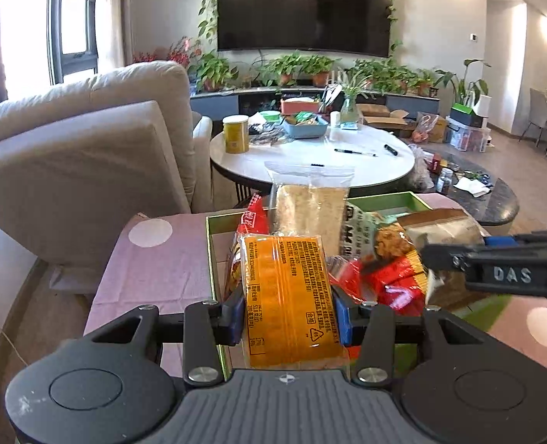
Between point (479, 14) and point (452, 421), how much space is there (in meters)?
3.92

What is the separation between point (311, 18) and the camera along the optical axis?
201.0cm

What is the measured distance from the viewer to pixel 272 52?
2.18m

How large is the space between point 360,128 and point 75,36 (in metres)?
1.99

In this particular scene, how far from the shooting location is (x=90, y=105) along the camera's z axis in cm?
42.4

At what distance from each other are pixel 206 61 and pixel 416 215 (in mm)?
2282

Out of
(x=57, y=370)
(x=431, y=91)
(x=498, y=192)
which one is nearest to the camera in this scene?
(x=57, y=370)

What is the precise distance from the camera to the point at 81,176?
44.3cm

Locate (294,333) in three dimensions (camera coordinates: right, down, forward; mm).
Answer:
(9, 48, 118)

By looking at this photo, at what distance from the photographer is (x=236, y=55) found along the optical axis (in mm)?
2153

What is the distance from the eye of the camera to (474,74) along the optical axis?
235.7 cm

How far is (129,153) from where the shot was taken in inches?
17.05

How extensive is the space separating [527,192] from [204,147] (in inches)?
100.21

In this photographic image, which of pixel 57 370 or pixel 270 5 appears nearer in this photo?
pixel 57 370

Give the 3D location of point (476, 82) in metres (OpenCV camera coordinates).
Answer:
(2.219, -1.552, 2.330)

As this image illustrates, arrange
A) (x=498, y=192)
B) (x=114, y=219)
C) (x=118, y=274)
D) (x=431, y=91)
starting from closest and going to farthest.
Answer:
(x=118, y=274) < (x=114, y=219) < (x=498, y=192) < (x=431, y=91)

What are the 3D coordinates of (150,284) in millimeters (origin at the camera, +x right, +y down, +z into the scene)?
(-149, 75, 322)

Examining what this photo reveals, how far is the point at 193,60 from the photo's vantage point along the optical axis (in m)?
2.02

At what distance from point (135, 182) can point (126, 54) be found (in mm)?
1991

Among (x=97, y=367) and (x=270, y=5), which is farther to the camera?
(x=270, y=5)

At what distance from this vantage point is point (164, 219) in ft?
1.43

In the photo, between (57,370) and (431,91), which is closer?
(57,370)

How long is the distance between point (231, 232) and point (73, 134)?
333 mm
